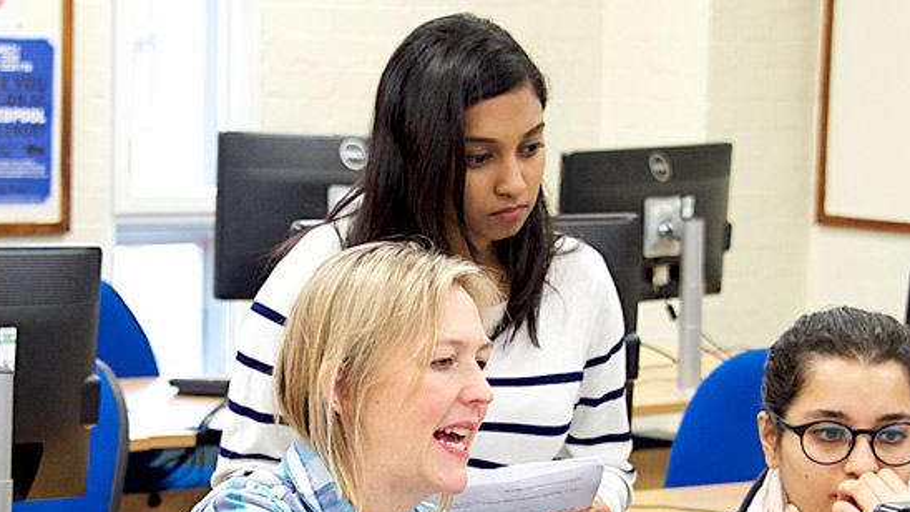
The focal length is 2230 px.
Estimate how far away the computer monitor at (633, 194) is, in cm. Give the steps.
Opposite edges: (556, 206), (729, 206)
Actual span ≈ 33.5 cm
Span in the image = 729 - 556 = 173 px
Depth = focal length · actual span / span in the image = 2230 · 33.5 / 173 = 431.8 cm
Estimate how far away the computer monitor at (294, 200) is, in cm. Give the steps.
Opposite edges: (248, 131), (248, 300)
Actual span ≈ 29.2 cm
Span in the image = 300 - 131 = 169 px
Depth = focal length · actual span / span in the image = 2230 · 29.2 / 169 = 385.3 cm
